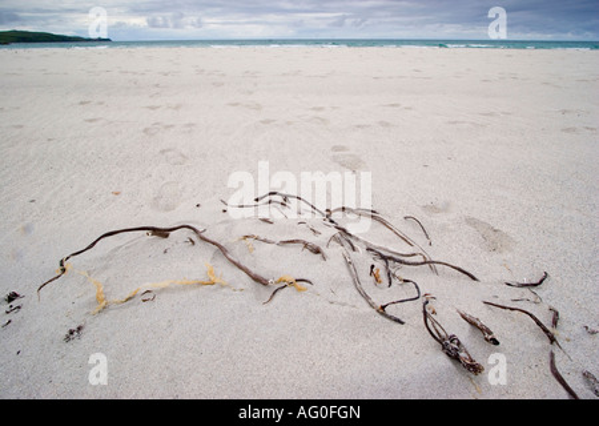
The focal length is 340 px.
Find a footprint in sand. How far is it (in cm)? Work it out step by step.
Pixel: (491, 236)
Opposite edges: (466, 217), (510, 248)
Size in pixels = sqrt((510 - 466)**2 + (248 - 217)**2) = 54 px
True size ~ 20.0 cm
Distance from the camera = focal length * true size / size in pixels = 340 * 20.0 / 54 = 125.9 cm
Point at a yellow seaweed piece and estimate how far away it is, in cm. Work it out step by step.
Pixel: (139, 289)
Opposite edges: (67, 270), (224, 280)
Size in pixels = sqrt((224 - 67)**2 + (280 - 270)**2) = 157 px
True size ~ 47.4 cm
Distance from the camera = focal length * true size / size in pixels = 340 * 47.4 / 157 = 102.6 cm
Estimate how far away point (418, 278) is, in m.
1.117
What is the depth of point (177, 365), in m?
0.894
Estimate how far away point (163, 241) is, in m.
1.280
